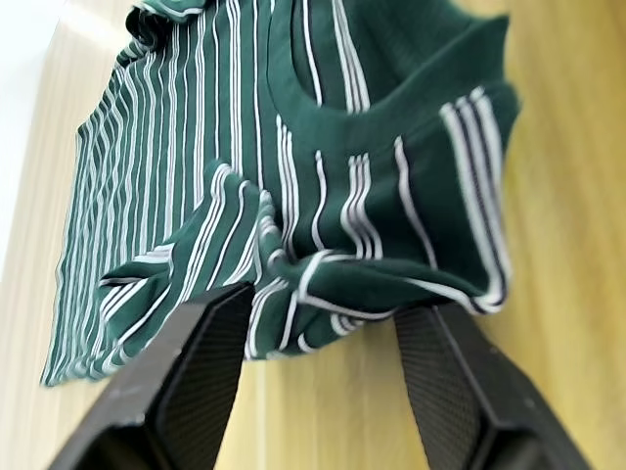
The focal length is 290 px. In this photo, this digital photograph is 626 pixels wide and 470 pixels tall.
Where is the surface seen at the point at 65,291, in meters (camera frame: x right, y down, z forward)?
(-0.298, 0.047, 0.349)

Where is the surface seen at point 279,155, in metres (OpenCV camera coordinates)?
(-0.020, -0.050, 0.152)

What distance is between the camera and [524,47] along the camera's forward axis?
0.336 feet

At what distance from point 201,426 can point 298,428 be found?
0.276ft

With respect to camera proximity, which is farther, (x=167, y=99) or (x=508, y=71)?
(x=167, y=99)

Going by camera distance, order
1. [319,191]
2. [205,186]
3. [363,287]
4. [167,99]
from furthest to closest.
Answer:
1. [167,99]
2. [205,186]
3. [319,191]
4. [363,287]

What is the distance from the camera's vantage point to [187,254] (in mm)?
185

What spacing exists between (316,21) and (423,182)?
10.8 cm

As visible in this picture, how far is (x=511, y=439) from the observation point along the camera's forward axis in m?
0.047

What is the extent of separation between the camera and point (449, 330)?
0.064 meters

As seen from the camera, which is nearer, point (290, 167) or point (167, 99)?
point (290, 167)

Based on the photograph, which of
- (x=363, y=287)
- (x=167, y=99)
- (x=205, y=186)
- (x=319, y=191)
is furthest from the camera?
(x=167, y=99)

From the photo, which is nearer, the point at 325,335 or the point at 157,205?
the point at 325,335

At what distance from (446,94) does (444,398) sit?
82 mm

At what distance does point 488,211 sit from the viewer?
0.264 ft

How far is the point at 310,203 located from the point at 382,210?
49 millimetres

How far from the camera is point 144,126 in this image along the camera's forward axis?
0.277 metres

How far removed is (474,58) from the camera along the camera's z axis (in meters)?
0.084

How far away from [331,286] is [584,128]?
0.093 m

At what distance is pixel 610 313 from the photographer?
0.272 feet

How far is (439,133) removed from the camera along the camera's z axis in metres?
0.083

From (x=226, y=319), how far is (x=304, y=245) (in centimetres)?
5.1

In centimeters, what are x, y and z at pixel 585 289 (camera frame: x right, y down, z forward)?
(7.8, 1.1, 8.6)
